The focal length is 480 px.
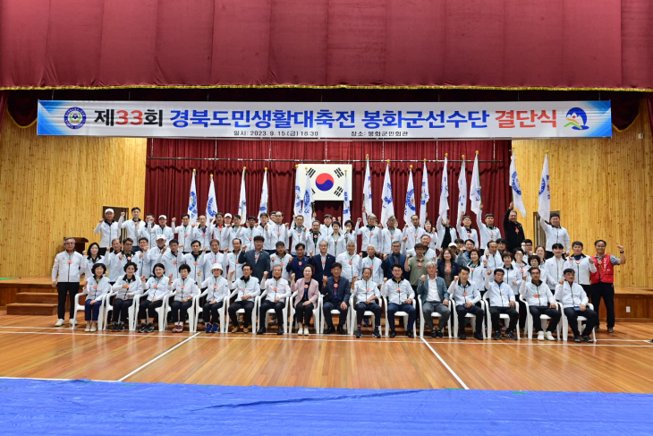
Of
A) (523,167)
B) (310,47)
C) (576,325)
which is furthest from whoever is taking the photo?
(523,167)

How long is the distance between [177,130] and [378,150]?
683 cm

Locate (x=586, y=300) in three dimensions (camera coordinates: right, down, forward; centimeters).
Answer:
(442, 140, 821)

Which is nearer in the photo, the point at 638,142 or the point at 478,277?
the point at 478,277

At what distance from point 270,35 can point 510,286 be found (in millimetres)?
7118

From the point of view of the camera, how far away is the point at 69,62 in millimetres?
10508

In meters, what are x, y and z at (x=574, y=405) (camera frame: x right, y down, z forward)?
(2.36, 1.78, 4.59)

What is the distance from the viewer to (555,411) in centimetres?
442

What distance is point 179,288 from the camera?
8.69 meters

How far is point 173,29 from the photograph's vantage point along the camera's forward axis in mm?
10523

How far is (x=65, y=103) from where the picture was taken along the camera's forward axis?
34.4 ft

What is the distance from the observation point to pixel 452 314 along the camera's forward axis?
28.3 feet

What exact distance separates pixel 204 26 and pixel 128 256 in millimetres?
5192

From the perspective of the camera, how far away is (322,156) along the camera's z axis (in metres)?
15.2

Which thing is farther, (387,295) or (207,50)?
(207,50)

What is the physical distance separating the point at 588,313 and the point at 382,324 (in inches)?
142

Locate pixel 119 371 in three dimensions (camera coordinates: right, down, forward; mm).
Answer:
(-2400, 1783, 5594)

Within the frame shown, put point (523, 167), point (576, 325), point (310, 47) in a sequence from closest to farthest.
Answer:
point (576, 325), point (310, 47), point (523, 167)

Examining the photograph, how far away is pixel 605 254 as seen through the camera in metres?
8.98

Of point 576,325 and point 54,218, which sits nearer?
point 576,325

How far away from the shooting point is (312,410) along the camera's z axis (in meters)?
4.35

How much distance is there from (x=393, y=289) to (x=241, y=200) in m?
6.12

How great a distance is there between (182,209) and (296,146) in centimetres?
413
